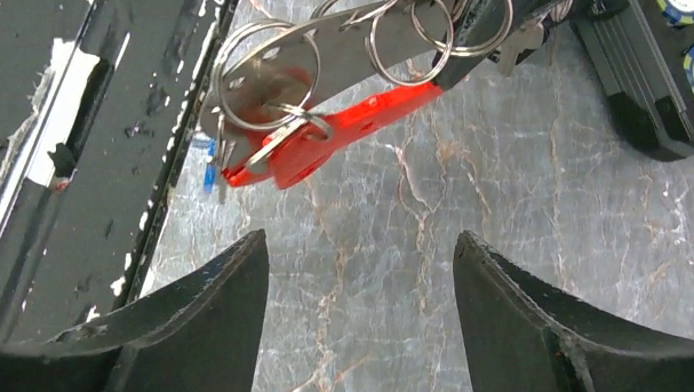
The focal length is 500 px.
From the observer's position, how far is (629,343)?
6.6cm

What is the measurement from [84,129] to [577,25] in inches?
11.12

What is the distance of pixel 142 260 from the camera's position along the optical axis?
0.810 ft

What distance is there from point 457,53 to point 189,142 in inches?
6.92

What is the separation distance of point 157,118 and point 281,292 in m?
0.110

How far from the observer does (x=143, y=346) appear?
2.68 inches

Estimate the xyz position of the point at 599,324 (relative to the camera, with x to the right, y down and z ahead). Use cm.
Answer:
(4.0, 2.0, 7.8)

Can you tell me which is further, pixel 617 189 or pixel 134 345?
pixel 617 189

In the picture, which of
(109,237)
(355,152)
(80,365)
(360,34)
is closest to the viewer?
(80,365)

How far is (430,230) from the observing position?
27.5cm

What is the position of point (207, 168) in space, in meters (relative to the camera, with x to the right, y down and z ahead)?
(-0.072, -0.014, 0.258)

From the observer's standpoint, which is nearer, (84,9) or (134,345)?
(134,345)

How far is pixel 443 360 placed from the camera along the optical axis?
0.267 meters

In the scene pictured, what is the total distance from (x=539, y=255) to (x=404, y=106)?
0.494 feet

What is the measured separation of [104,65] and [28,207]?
0.079 m

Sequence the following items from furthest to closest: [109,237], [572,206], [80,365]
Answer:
1. [572,206]
2. [109,237]
3. [80,365]

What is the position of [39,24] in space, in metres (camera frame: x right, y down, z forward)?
(-0.153, -0.085, 0.248)

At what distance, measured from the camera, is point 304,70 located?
108mm

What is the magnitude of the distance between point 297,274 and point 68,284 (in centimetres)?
10.9

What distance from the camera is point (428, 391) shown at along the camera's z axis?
0.863 feet

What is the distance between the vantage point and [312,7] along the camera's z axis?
11.01 inches

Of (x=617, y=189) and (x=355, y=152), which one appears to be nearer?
(x=355, y=152)

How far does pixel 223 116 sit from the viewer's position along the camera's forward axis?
0.337 feet
